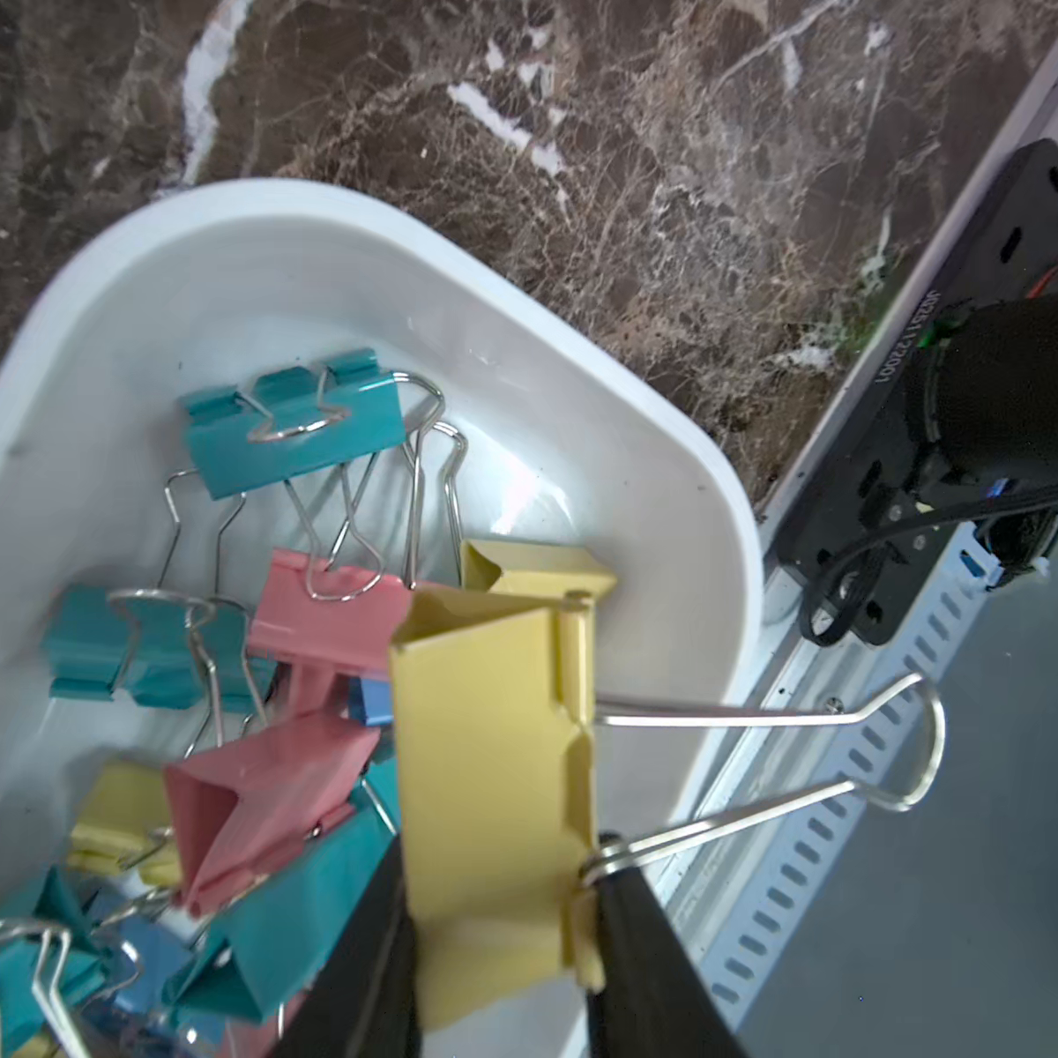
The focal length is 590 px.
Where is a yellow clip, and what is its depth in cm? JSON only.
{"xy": [489, 663], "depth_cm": 7.3}
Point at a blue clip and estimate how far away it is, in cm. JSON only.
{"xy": [325, 416], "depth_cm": 14.5}
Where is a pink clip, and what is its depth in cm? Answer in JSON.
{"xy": [255, 791], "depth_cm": 12.0}
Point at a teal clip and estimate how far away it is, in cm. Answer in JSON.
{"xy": [272, 938], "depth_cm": 12.0}
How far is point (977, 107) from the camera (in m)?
0.238
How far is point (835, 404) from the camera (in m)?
0.235
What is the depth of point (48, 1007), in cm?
12.9
